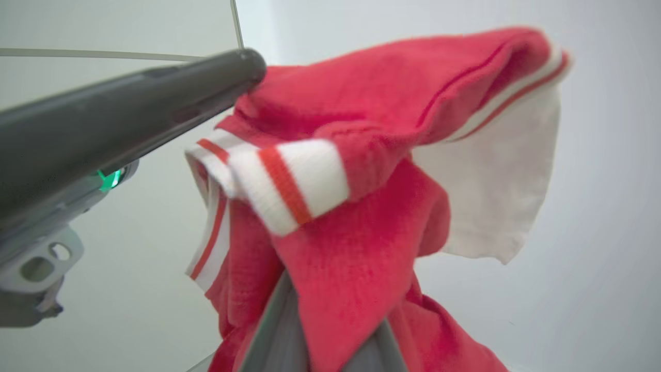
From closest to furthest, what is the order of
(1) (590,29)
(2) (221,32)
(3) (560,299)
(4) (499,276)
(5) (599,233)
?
1. (1) (590,29)
2. (5) (599,233)
3. (3) (560,299)
4. (4) (499,276)
5. (2) (221,32)

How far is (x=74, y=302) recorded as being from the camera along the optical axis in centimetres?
47.1

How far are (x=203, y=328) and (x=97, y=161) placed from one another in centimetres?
72.7

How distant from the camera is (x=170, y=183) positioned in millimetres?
598

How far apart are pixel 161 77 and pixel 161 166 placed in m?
0.631

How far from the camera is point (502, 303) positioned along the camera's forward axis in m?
0.613

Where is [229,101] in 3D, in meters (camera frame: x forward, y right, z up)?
(0.077, -0.031, 0.032)

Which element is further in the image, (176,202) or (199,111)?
(176,202)

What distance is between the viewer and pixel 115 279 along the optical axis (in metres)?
0.530

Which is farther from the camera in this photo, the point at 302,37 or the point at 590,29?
the point at 302,37

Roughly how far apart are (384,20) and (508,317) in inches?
30.84

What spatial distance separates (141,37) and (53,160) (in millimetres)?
734

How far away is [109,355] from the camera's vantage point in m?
0.519

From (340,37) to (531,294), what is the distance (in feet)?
2.655

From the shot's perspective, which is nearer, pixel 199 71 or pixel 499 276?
pixel 199 71

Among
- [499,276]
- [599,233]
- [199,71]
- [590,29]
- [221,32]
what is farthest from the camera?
[221,32]

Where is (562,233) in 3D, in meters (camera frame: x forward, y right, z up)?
(0.477, 0.454, -0.054)

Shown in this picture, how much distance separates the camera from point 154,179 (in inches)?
22.99

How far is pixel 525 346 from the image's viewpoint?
1.969 ft

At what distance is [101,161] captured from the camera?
6.3 centimetres

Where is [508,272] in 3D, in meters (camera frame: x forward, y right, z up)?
(0.577, 0.415, -0.154)

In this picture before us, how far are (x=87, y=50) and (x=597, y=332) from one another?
1148 mm

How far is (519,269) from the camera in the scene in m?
0.557
